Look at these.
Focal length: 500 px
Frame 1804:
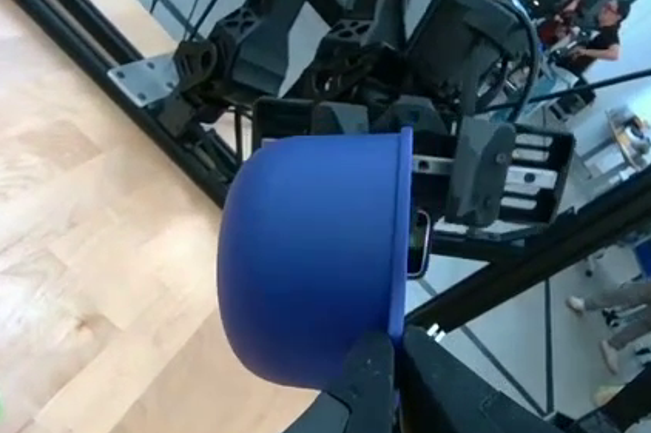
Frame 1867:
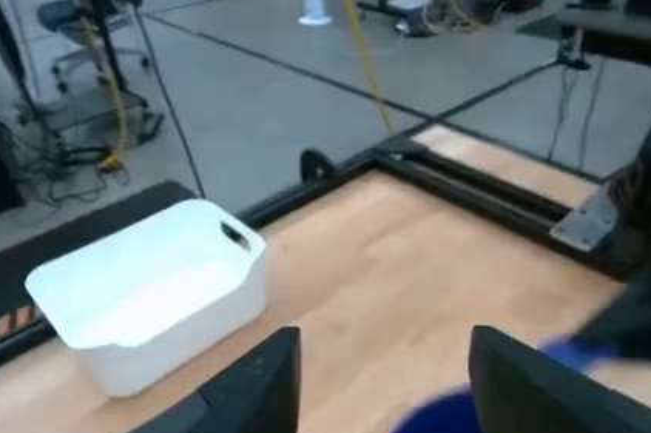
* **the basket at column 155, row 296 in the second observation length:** 8.3 inches
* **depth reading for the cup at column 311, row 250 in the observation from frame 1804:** 4.4 inches
